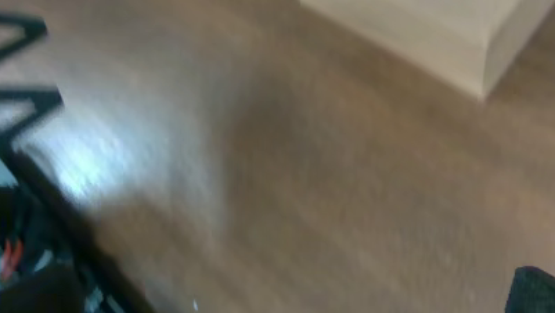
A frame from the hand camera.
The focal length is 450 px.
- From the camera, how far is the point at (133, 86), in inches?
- approx. 18.5 in
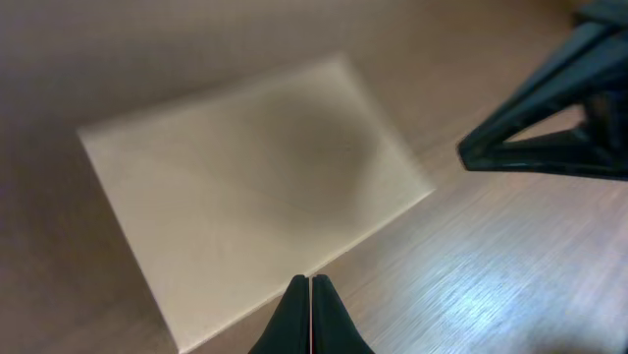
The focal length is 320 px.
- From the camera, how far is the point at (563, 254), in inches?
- approx. 15.9 in
